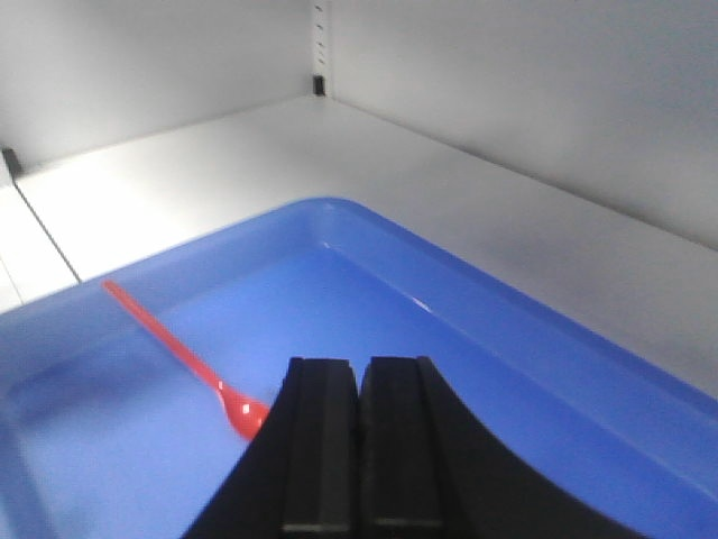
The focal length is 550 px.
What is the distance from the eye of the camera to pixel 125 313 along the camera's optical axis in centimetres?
31.6

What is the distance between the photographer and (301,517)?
7.4 cm

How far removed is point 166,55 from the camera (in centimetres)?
55.3

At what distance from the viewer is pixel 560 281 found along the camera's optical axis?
360mm

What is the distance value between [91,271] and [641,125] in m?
0.40

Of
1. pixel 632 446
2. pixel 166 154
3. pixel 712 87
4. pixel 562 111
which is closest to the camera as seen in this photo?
pixel 632 446

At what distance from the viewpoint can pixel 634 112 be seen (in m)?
0.40

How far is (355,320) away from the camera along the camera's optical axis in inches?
12.79

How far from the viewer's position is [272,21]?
23.92 inches

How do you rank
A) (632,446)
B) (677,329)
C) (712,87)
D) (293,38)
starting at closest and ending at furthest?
(632,446) < (677,329) < (712,87) < (293,38)

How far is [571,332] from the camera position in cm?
27.3

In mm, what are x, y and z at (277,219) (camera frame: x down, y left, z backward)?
(-22, 54, -369)

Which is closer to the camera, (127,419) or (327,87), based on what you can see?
(127,419)

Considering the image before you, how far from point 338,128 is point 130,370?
365mm

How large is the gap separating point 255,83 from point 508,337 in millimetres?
454

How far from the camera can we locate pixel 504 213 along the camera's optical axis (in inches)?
17.08

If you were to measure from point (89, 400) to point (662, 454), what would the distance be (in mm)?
269

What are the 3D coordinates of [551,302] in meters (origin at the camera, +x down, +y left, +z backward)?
(0.031, -0.118, -0.341)

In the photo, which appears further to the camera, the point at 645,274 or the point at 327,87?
the point at 327,87

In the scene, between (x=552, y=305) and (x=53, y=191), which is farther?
(x=53, y=191)

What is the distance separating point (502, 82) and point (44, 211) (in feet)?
1.28

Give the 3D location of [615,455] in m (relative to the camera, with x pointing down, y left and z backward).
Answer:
(0.090, -0.114, -0.248)

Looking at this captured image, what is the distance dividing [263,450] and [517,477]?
3.8 cm
